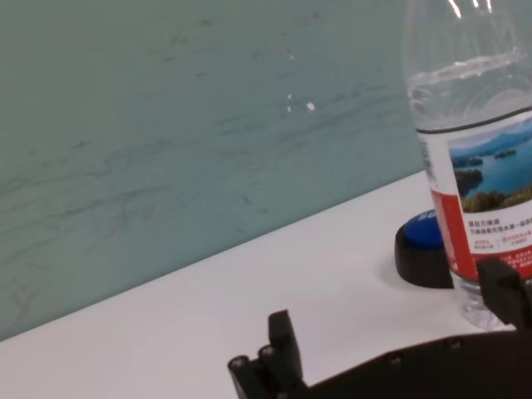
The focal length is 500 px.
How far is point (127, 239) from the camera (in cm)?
53.8
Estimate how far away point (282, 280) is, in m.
0.452
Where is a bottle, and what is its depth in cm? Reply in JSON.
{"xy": [474, 165], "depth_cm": 26.0}
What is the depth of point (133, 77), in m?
0.509
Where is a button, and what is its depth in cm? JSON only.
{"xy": [423, 250], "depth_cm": 35.6}
